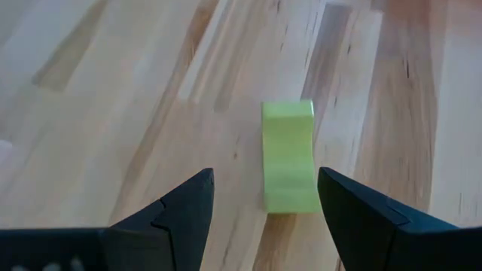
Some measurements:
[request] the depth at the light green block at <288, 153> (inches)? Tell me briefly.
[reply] Approximately 5.6 inches.
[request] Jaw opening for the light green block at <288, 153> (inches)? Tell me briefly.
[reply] Probably around 1.1 inches.
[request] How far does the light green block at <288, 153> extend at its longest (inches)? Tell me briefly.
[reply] 2.4 inches end to end.
